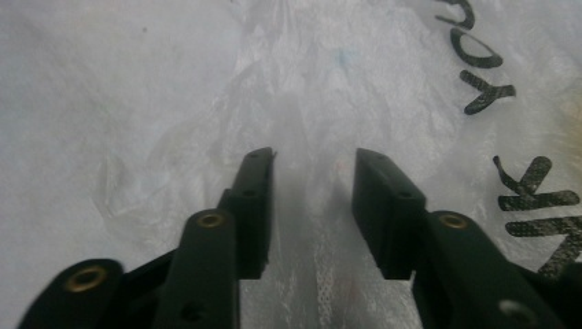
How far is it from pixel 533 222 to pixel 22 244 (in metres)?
0.172

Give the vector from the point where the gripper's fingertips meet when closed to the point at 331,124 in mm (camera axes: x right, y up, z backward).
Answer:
(8, 25, -8)

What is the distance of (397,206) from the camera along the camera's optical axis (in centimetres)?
7.1

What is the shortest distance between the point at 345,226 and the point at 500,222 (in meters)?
0.052

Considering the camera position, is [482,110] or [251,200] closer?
[251,200]

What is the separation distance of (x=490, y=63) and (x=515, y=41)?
22 millimetres

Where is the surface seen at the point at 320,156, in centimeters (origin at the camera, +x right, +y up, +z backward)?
(1.2, 0.3, -11.2)

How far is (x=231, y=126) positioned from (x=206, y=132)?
10 millimetres

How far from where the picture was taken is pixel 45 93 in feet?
0.419

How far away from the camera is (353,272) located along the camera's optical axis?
95 mm

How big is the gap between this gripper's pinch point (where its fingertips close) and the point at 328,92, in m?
0.043

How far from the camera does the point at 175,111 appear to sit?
0.125m

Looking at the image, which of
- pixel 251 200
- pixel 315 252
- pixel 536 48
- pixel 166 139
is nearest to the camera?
pixel 251 200

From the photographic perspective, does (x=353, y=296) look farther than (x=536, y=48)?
No

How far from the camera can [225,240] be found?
6.3cm

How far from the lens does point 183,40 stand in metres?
0.145

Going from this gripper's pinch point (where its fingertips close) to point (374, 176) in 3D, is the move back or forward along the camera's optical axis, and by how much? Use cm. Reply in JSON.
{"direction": "back", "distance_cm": 3.0}

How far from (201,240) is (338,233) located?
0.052 metres

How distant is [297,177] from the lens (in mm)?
109

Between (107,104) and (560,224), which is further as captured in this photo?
(107,104)

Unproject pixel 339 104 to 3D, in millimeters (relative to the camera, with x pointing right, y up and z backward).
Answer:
(21, 25, -125)

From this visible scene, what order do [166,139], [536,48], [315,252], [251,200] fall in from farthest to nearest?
[536,48]
[166,139]
[315,252]
[251,200]

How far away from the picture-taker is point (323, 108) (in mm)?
124

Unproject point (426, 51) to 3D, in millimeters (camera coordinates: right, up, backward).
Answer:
(64, 53, -138)

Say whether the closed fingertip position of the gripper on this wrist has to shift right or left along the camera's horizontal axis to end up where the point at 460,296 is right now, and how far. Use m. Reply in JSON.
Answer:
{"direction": "right", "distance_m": 0.021}

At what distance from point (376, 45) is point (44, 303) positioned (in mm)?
146

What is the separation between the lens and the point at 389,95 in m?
0.127
